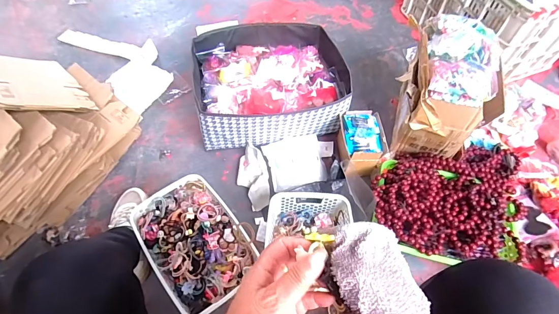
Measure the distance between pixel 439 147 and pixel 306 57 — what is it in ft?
1.511

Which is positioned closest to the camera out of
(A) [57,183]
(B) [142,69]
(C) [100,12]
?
(A) [57,183]

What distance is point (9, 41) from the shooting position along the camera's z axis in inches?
47.09

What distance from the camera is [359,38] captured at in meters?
1.269

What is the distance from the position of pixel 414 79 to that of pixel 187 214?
65.3cm

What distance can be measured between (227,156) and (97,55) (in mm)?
631

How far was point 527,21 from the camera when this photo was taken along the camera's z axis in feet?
2.932

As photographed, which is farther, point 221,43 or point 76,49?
point 76,49

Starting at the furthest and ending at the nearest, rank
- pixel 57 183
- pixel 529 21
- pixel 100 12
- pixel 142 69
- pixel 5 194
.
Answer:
pixel 100 12 > pixel 142 69 > pixel 529 21 > pixel 57 183 > pixel 5 194

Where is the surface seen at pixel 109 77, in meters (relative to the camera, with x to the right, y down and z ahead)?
(-0.573, -0.267, 1.097)

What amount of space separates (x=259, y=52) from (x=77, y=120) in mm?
547

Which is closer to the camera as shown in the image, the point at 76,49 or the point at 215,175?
the point at 215,175

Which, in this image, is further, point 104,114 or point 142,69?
point 142,69

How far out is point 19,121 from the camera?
74.2 centimetres

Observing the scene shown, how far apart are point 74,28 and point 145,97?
492 millimetres

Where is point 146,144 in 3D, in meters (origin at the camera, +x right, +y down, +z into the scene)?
(-0.398, -0.037, 0.976)

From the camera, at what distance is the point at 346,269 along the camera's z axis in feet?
0.925

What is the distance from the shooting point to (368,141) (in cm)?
85.5

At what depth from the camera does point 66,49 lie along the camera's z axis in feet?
3.814

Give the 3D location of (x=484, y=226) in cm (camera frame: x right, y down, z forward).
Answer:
(46.9, 16.0, 74.8)

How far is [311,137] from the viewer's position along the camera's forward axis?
38.26 inches

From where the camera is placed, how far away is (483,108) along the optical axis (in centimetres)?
75.0

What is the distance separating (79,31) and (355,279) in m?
1.391
